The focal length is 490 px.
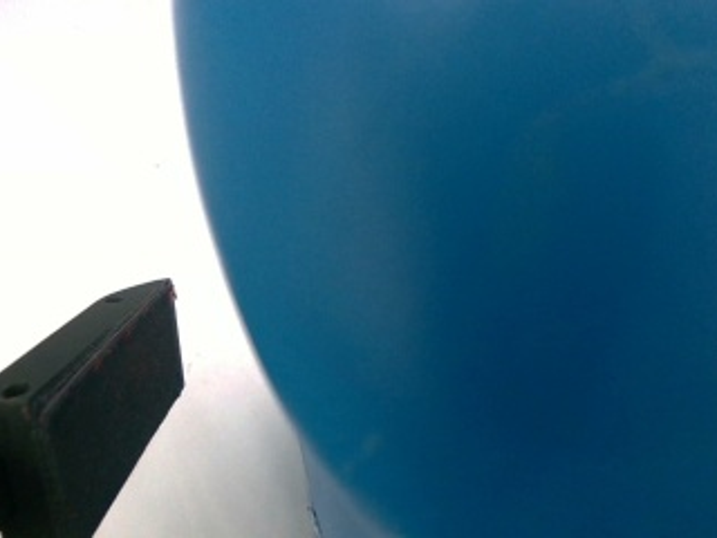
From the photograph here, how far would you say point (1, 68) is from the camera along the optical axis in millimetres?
299

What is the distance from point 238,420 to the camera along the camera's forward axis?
17.2cm

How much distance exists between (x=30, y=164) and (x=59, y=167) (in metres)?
0.016

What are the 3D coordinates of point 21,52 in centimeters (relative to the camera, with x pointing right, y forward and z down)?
(-21.5, 30.9, -13.8)

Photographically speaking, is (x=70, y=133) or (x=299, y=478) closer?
(x=299, y=478)

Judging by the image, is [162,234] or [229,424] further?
[162,234]

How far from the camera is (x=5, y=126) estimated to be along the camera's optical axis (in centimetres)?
26.6

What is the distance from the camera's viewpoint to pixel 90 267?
211 mm

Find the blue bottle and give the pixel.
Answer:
(538,258)

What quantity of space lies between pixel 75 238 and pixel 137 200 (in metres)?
0.033

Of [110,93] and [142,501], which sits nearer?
[142,501]

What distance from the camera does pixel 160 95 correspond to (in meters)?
0.286

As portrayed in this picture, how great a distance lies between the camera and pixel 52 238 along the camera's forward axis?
220mm

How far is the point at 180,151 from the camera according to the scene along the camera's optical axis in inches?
10.10

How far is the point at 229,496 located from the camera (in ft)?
0.515

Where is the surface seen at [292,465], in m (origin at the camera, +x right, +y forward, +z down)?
(-0.022, 0.163, 0.066)

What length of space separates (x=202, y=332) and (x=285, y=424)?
5.1cm

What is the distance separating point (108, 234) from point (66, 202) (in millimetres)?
32
